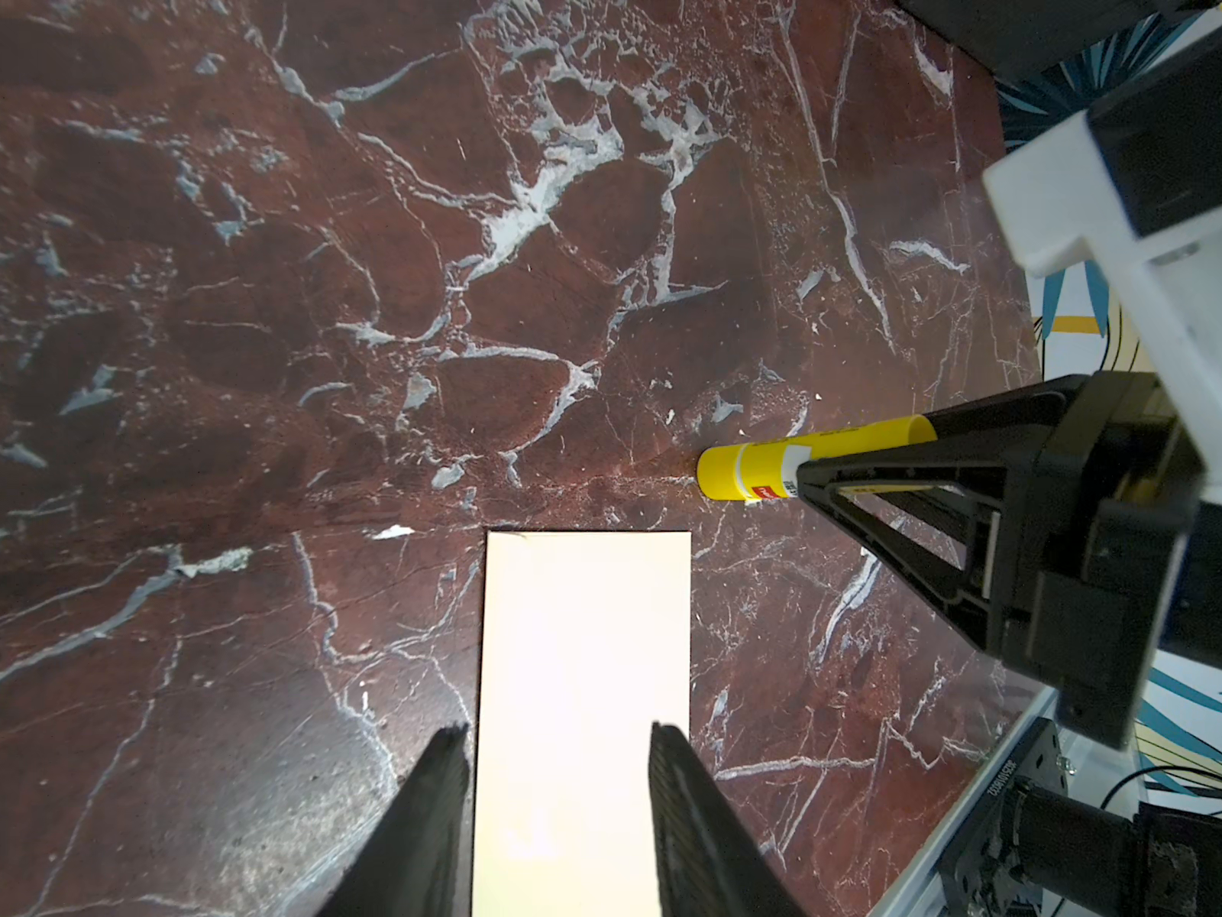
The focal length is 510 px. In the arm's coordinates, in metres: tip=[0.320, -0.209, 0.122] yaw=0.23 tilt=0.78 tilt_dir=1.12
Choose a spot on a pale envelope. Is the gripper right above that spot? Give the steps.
Pale envelope: at (585, 675)
Spot straight below the gripper: (400, 636)
Gap right in the image ≈ 0.079 m
Gap up in the image ≈ -0.024 m
Image right, in the arm's axes = (cos(yaw), sin(yaw)) = (cos(0.23), sin(0.23)) = (0.974, 0.228)
Image up, in the arm's axes = (-sin(yaw), cos(yaw)) = (-0.228, 0.974)
Move = gap right × image right + gap up × image up = 0.079 × (0.974, 0.228) + (-0.024) × (-0.228, 0.974) = (0.082, -0.005) m
Target = tip + move = (0.320, -0.209) + (0.082, -0.005) = (0.402, -0.214) m
Distance to move = √(0.082² + (-0.005)²) = 0.082 m
Lined up (within 0.02 m)? 0.082 ≥ 0.02, so no
